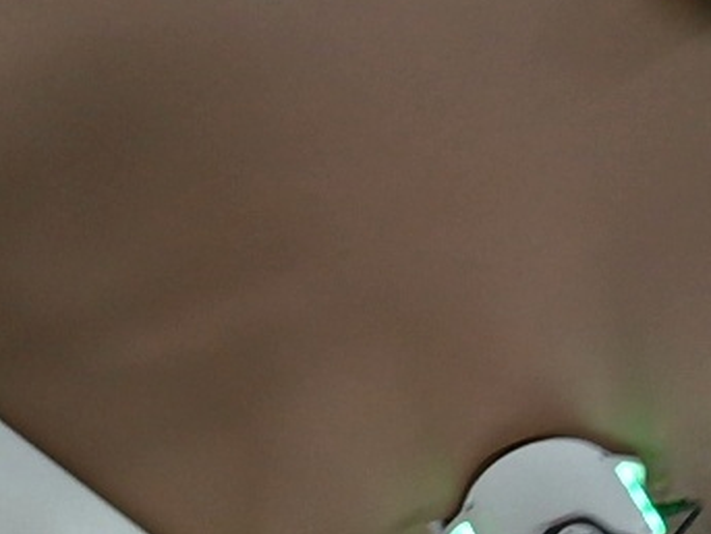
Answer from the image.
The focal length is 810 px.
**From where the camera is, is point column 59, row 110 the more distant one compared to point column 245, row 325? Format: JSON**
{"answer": false}

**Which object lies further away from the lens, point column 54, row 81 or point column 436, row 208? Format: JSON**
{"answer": "point column 436, row 208"}

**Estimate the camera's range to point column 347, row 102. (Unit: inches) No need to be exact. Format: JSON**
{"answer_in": 22}

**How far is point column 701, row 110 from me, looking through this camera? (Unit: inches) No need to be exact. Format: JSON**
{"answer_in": 24}

